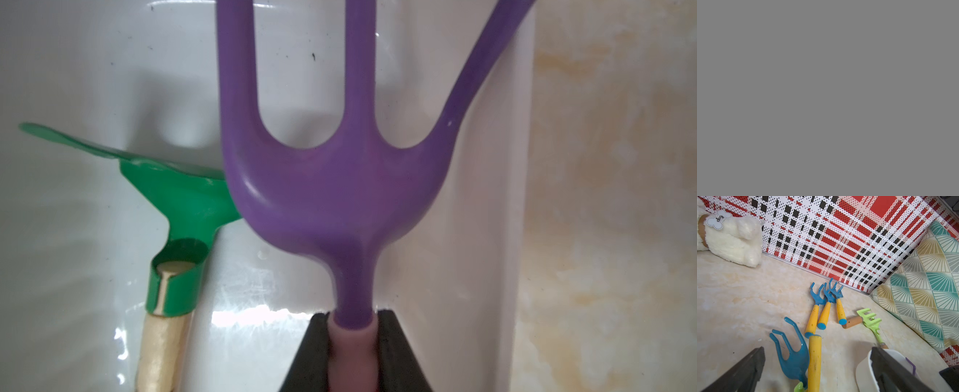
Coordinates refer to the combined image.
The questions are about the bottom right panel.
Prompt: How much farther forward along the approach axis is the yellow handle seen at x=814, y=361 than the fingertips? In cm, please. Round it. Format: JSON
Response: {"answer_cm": 6}

